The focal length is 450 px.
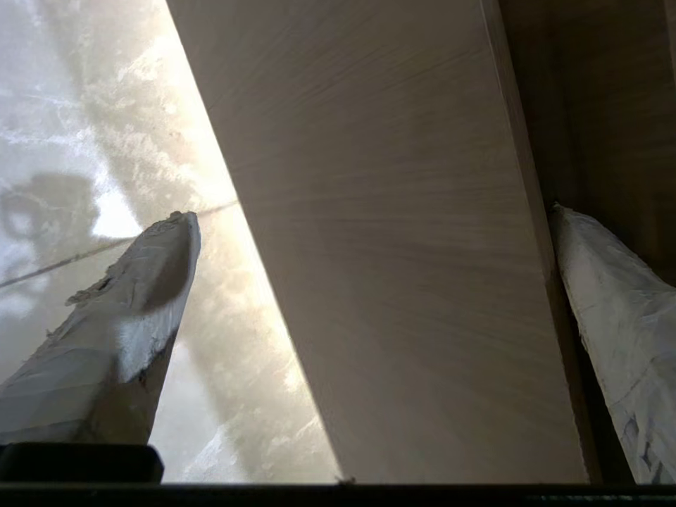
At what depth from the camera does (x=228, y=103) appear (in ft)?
0.83

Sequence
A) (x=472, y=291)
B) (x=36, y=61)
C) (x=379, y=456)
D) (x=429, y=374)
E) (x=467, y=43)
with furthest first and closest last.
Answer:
(x=36, y=61) > (x=379, y=456) > (x=429, y=374) > (x=472, y=291) > (x=467, y=43)

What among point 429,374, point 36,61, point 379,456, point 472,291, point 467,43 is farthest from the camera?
point 36,61

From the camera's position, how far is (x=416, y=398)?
0.20 metres

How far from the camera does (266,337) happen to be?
53.8 centimetres

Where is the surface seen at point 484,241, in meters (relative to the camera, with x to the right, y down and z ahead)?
(0.042, -0.003, 0.131)

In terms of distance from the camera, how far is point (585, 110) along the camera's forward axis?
10.2 centimetres

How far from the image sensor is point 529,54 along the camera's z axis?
0.352 ft

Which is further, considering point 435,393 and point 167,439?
point 167,439

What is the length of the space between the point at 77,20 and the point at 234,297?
1.043 ft

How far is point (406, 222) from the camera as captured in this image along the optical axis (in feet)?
0.52

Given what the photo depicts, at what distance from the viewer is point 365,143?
16.2 centimetres

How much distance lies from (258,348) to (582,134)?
18.80 inches

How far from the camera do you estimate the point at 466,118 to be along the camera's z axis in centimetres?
12.0

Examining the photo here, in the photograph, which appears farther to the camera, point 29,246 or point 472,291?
point 29,246

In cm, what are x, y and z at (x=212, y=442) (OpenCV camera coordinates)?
(-14.8, 22.2, 52.8)

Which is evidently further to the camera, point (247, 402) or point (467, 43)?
point (247, 402)

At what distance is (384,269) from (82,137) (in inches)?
15.65

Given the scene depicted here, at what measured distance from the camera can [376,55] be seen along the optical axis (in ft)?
0.46

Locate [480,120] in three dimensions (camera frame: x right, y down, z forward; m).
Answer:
(0.037, -0.034, 0.117)

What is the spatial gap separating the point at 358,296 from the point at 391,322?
23 millimetres

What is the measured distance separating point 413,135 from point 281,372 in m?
0.46

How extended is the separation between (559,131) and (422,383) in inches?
4.59
